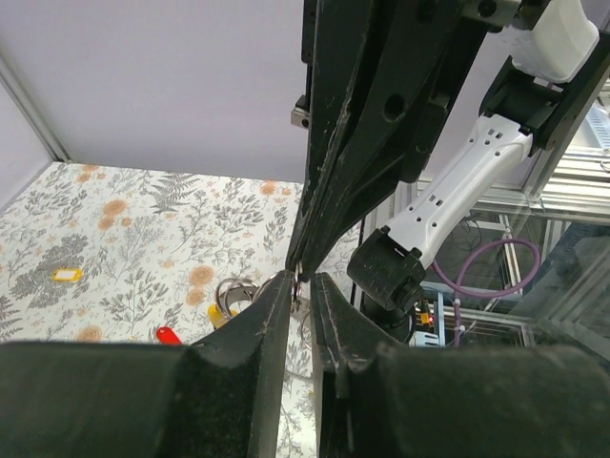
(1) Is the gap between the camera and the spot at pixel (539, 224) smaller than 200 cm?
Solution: Yep.
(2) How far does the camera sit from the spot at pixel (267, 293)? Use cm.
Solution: 11.4 cm.
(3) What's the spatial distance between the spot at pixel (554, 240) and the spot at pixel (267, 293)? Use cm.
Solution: 81.5 cm.
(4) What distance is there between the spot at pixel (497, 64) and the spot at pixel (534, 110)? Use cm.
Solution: 20.2 cm.
